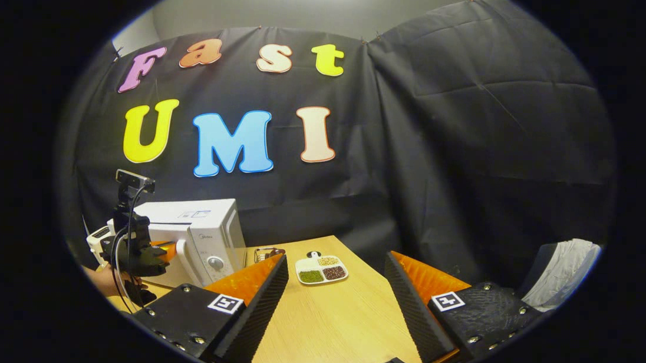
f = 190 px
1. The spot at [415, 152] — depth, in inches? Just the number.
28.7
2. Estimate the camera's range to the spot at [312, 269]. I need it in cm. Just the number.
56.6
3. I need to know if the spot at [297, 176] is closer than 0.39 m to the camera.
No.
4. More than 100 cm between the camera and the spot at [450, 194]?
No.
